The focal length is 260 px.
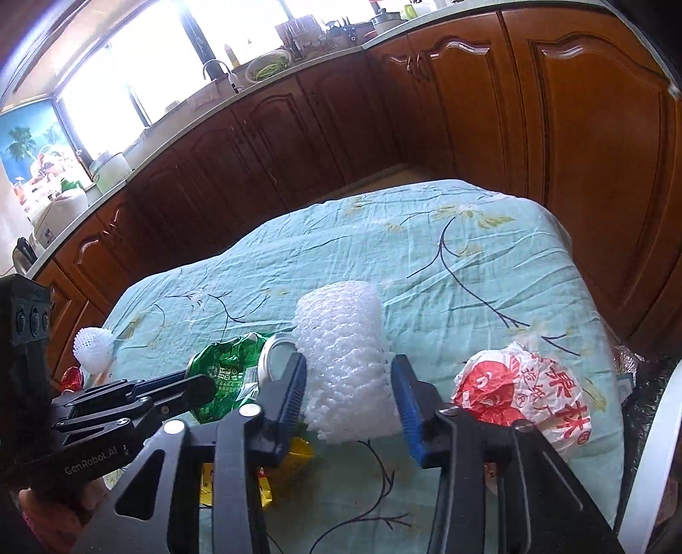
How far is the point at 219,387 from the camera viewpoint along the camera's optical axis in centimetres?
14.9

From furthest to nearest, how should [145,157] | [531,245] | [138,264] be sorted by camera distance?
[145,157] > [138,264] > [531,245]

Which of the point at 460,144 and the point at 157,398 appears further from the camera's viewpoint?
the point at 460,144

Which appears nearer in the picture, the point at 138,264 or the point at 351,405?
the point at 351,405

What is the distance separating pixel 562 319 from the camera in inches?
4.62

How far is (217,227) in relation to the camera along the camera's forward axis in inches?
51.61

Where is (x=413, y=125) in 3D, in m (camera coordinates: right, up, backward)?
(0.298, 0.742, -0.974)

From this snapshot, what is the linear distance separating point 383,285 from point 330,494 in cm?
14.7

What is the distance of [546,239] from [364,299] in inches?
6.02

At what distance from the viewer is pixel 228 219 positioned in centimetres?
130.1

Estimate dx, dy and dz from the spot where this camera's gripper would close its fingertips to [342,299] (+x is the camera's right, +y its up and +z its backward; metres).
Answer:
(-0.003, 0.033, -0.004)

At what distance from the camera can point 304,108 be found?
1.032 metres

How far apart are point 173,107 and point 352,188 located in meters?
1.449

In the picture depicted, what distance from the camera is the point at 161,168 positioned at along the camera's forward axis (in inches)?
39.46

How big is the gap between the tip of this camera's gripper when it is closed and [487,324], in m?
0.087

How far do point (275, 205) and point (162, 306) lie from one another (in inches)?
44.38

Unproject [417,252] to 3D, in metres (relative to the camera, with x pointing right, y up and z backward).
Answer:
(0.058, 0.033, -0.208)

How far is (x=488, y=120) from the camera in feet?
1.774

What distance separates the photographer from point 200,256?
138.0cm

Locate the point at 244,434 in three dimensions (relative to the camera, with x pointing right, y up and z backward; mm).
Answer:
(-29, -41, -64)

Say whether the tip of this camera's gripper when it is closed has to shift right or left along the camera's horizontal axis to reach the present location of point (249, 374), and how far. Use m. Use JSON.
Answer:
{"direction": "left", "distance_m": 0.062}

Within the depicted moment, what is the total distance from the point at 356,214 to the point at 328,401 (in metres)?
0.315

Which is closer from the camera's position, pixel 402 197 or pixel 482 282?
pixel 482 282

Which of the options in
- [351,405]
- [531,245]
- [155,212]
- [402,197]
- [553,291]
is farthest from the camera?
[155,212]

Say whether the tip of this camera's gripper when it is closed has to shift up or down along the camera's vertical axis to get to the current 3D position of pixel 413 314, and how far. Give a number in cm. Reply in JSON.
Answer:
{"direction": "up", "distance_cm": 2.2}

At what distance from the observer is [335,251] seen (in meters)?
0.249
